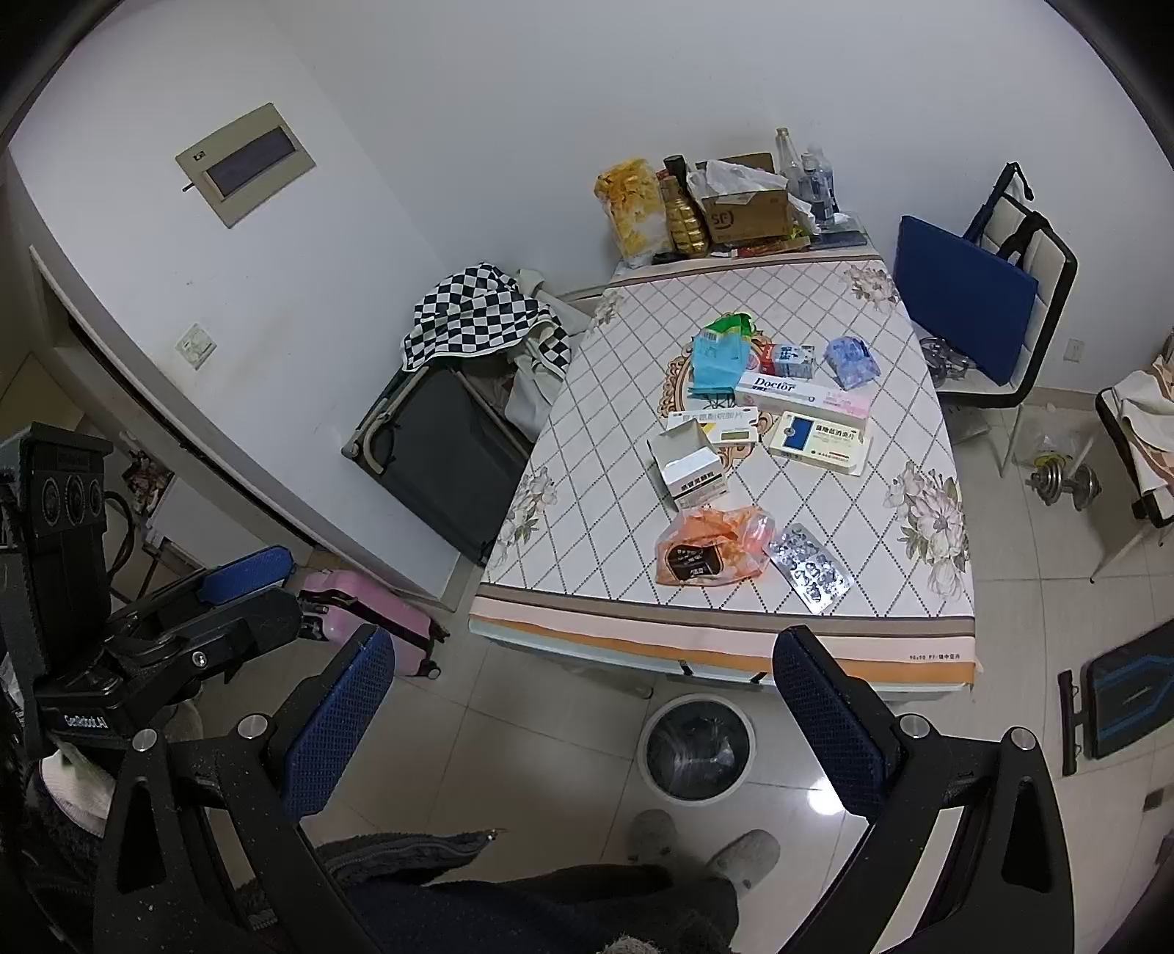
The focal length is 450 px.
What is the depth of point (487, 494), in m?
1.484
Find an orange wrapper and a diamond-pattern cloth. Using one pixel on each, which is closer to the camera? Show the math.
Orange wrapper: at (709, 547), depth ≈ 49.8 cm
Diamond-pattern cloth: at (587, 470), depth ≈ 70.5 cm
Depths: 49.8 < 70.5
Closer to the camera: orange wrapper
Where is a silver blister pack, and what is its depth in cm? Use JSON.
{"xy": [807, 567], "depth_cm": 47.2}
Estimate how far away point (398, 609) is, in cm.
132.8
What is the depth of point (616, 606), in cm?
55.3
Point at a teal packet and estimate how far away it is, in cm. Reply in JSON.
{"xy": [715, 362], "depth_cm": 68.3}
